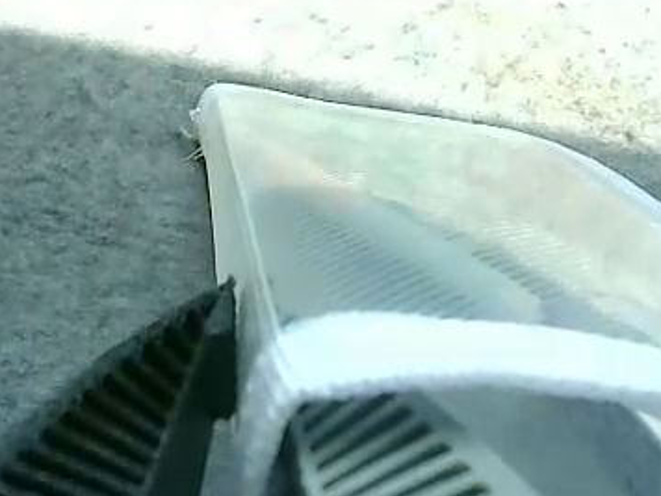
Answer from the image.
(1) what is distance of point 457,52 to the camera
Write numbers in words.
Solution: thirty-one centimetres
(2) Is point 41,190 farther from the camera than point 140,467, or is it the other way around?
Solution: point 41,190
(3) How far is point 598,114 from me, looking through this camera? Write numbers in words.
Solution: thirty-one centimetres
